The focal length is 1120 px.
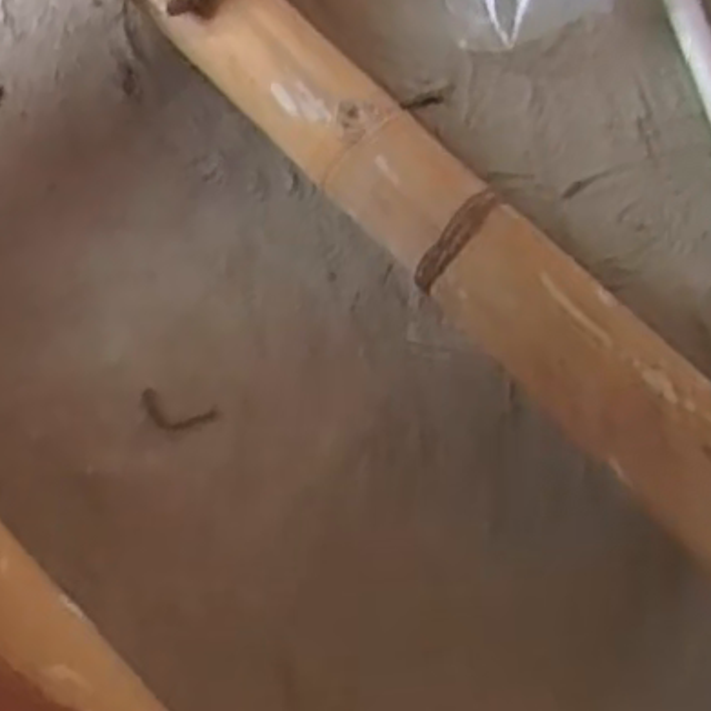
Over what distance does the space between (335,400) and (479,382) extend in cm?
7.3

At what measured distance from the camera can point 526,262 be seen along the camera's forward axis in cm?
51.6

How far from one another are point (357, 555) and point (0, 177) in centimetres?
27.8

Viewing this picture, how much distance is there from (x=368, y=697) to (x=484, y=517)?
99 millimetres

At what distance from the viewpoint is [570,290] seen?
1.683 feet

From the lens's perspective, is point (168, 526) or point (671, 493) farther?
point (168, 526)

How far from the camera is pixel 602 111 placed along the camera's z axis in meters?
0.60

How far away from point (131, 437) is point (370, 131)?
192 mm

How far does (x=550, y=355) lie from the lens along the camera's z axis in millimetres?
510

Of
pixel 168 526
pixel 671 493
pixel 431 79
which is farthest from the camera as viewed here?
pixel 431 79

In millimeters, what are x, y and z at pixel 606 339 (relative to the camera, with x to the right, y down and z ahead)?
(109, -8, 498)

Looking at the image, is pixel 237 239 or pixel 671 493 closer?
pixel 671 493

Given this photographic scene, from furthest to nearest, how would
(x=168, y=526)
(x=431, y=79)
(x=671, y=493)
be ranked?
(x=431, y=79)
(x=168, y=526)
(x=671, y=493)

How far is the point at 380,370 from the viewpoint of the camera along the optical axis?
57.4cm

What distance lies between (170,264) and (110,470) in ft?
0.37

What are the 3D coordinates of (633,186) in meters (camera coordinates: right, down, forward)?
(0.147, -0.090, 0.596)

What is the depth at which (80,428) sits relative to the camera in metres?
0.56

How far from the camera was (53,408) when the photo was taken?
22.20 inches

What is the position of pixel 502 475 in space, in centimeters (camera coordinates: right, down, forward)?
(7.1, 5.7, 55.5)

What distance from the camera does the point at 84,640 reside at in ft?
1.63

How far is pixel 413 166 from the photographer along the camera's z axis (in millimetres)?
536

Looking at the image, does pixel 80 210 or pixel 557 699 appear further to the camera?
pixel 80 210

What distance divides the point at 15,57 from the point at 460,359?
30.3 centimetres
